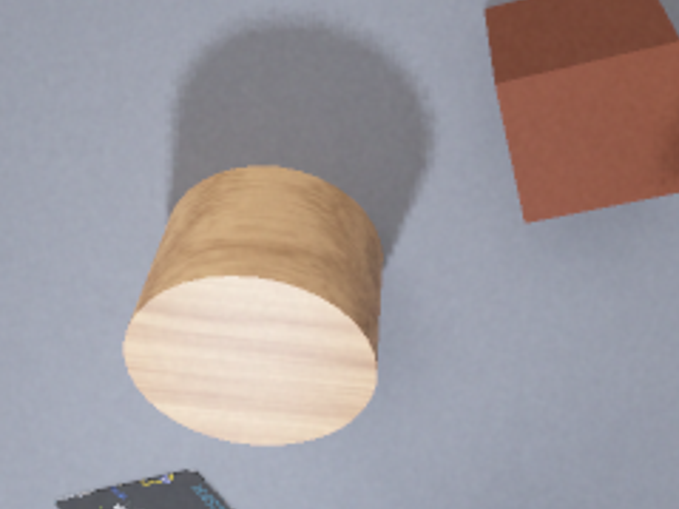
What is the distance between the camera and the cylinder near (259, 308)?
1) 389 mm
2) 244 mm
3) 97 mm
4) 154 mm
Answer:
4) 154 mm
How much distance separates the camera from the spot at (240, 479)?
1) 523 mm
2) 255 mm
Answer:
2) 255 mm
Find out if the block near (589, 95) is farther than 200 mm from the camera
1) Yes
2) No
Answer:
2) No
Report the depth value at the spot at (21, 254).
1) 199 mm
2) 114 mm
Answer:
1) 199 mm
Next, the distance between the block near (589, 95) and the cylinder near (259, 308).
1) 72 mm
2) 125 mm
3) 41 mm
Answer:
1) 72 mm
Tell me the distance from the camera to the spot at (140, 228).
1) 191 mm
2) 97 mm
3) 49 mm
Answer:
1) 191 mm
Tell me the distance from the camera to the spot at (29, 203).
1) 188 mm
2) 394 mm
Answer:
1) 188 mm
